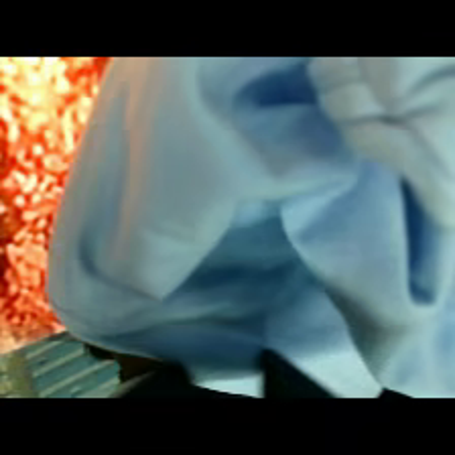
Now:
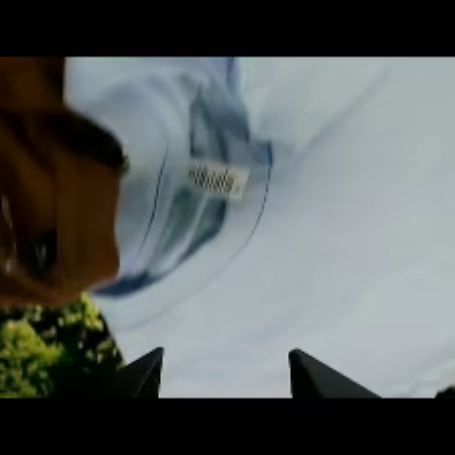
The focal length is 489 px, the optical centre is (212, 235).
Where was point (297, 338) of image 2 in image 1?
[141, 203]
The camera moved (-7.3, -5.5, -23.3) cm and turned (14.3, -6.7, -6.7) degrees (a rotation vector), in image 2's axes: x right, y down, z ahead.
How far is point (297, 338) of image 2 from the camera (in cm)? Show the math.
Same point in image 1: (141, 203)
Lens distortion: small
Without the rotation = (141, 203) rotated by (-14.3, 6.7, 6.7) degrees = (195, 321)
Parallax in x = 195 − 297 = -102 px
Pixels from centre = 195 − 212 = -17 px
Depth = (focal length × move right − pixels from centre × move ahead) ÷ parallax = (489 × (-7.3) − (-17) × (-23.3)) ÷ (-102) = (-3569.7 − 396.1) ÷ (-102) = -3965.8 ÷ (-102) = 38.9 cm
